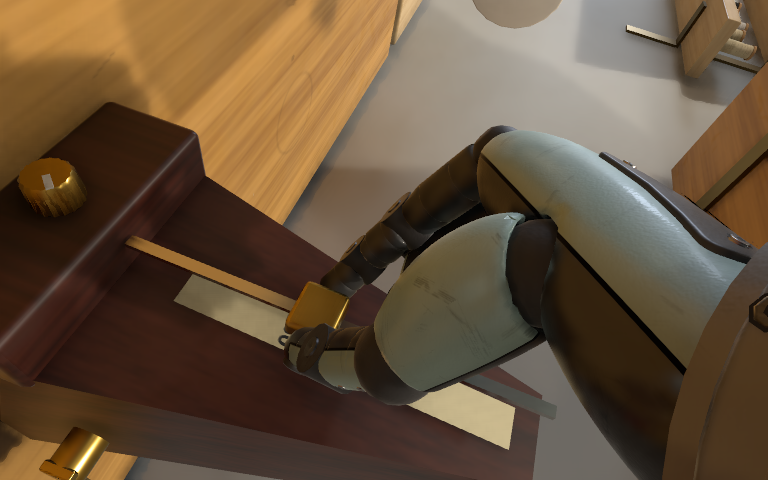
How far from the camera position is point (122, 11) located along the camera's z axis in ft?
0.588

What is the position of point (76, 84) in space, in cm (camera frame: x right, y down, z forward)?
(-11.0, -5.6, 17.1)

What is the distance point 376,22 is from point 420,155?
0.533ft

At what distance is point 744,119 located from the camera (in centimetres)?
51.5

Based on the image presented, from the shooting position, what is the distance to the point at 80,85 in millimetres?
172

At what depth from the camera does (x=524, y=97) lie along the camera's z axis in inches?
27.83

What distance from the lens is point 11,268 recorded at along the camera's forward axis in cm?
13.8

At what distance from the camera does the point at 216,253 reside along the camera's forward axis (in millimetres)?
182

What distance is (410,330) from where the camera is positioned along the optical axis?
87 mm

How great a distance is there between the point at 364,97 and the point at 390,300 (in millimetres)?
590

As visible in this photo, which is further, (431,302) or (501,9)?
(501,9)

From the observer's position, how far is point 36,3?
0.145 m

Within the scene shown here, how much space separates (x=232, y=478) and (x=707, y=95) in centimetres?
89.2

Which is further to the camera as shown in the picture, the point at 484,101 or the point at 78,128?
the point at 484,101

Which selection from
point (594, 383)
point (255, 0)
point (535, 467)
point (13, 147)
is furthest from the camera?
point (535, 467)

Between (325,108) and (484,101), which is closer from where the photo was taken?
(325,108)

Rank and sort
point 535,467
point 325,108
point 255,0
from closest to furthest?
point 255,0 < point 535,467 < point 325,108

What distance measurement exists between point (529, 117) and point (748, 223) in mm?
311

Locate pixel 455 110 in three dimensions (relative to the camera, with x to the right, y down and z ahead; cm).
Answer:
(9.9, -17.9, 66.1)

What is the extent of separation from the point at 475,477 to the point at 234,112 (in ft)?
0.791

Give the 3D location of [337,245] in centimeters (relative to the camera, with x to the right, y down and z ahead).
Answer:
(-4.8, 0.6, 49.2)

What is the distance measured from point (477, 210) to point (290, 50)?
26.2 centimetres

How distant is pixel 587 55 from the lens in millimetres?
812
